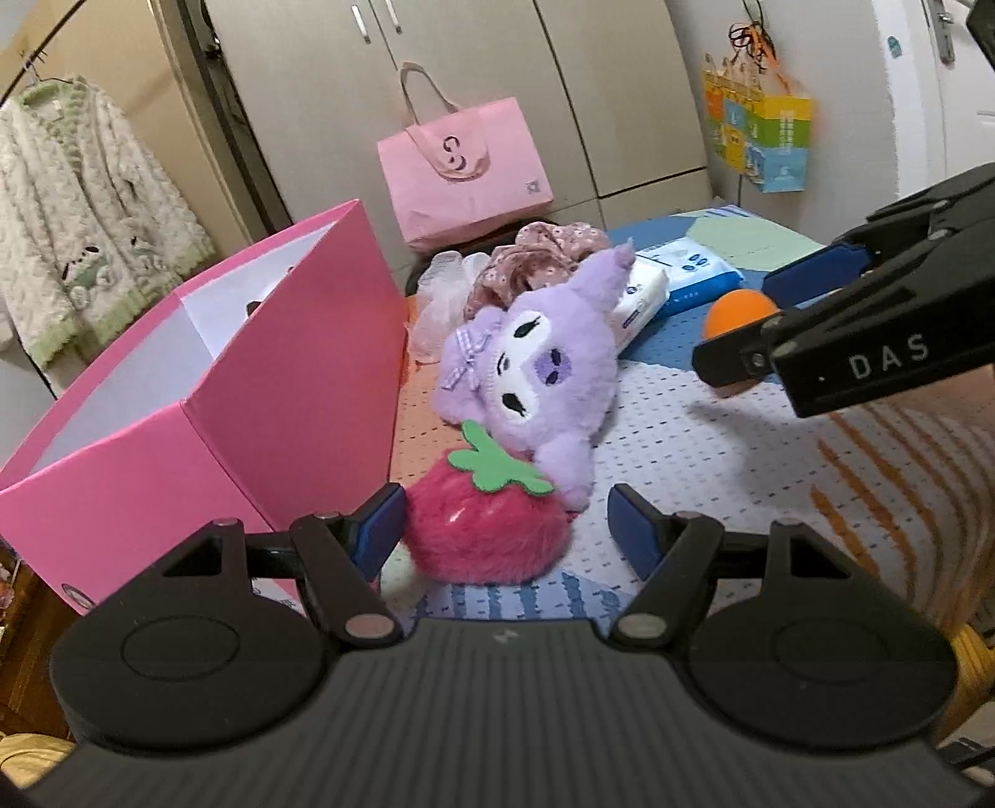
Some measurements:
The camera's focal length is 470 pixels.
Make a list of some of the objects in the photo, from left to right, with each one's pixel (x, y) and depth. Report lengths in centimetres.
- pink box: [262, 391]; 13.3 cm
- white door: [315, 80]; 79.3 cm
- beige cabinet: [316, 81]; 79.3 cm
- translucent plastic bag: [444, 288]; 29.1 cm
- pink tote bag: [464, 175]; 86.3 cm
- white door: [477, 51]; 83.1 cm
- red plush strawberry: [482, 514]; 14.0 cm
- purple plush toy: [540, 374]; 18.7 cm
- pink scrunchie: [542, 255]; 24.3 cm
- beige cabinet: [621, 63]; 89.1 cm
- blue white wipes pack: [698, 276]; 25.0 cm
- colorful gift bag: [760, 124]; 63.8 cm

